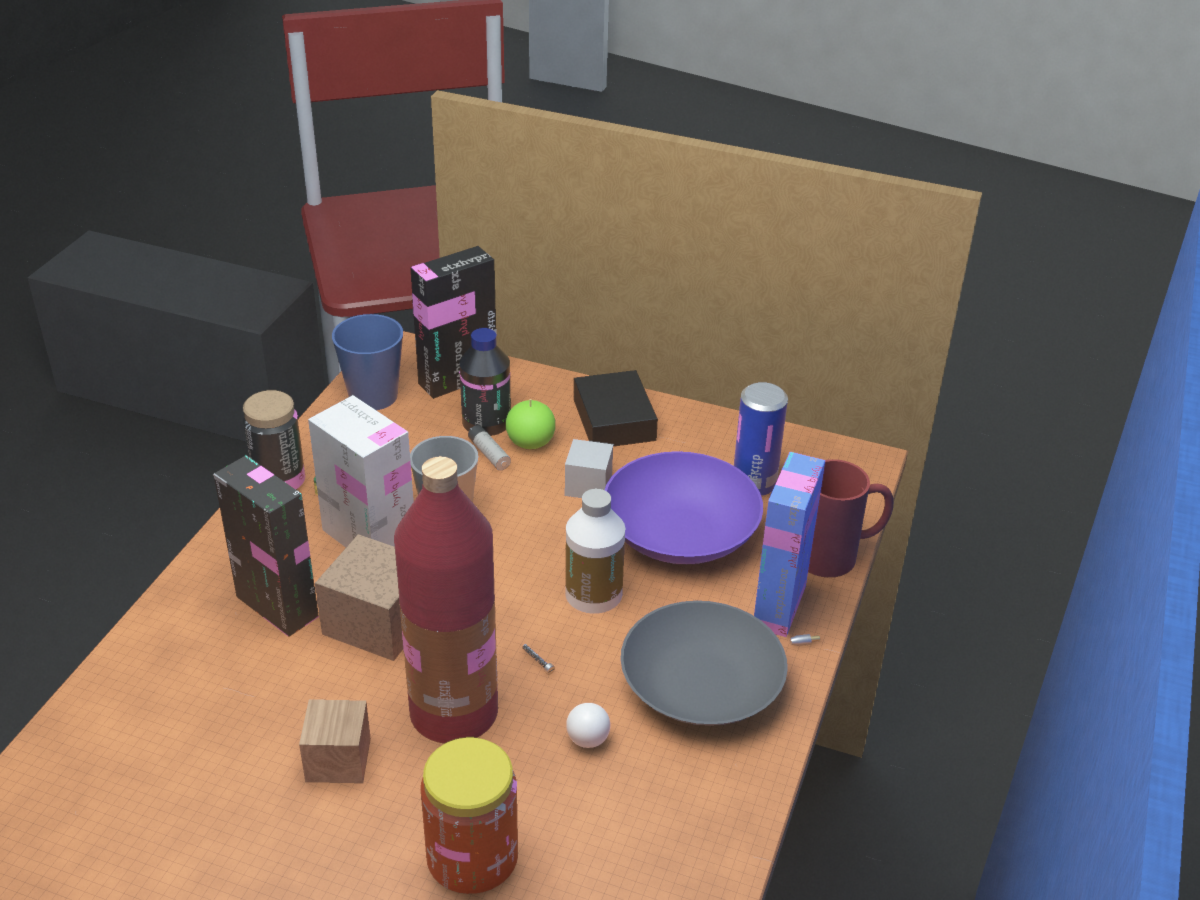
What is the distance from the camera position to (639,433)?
1760 mm

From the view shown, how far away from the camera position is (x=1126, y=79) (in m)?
3.90

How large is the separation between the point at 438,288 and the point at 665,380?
47.9 centimetres

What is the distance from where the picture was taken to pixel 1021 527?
2.90m

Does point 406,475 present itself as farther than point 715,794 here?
Yes

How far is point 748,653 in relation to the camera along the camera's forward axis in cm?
148.4

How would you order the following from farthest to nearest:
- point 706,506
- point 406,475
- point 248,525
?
point 706,506 > point 406,475 > point 248,525

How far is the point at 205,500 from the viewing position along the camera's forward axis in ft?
9.54

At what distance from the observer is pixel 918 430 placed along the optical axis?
200.2 cm

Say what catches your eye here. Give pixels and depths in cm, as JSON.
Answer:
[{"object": "plug", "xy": [803, 639], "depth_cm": 150.4}, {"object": "bottle", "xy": [485, 384], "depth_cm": 172.5}]

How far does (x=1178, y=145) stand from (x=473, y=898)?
133.04 inches

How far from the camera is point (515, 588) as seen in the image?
5.142ft

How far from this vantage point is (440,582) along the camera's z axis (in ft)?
4.14

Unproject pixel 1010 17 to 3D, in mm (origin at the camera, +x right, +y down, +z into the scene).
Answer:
(1130, -1190, 3963)

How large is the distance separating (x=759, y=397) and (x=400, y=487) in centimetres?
41.4

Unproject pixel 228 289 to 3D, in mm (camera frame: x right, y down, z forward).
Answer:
(-766, -331, 2969)

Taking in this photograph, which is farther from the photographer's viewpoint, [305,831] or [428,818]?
[305,831]

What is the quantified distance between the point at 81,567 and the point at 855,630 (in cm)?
147.4
